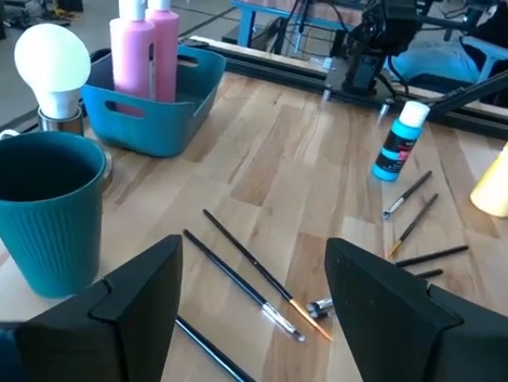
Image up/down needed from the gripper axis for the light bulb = up
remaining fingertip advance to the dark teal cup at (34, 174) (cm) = 15
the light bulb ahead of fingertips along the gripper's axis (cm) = 20
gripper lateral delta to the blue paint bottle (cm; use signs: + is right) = +20
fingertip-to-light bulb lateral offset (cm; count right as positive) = -15
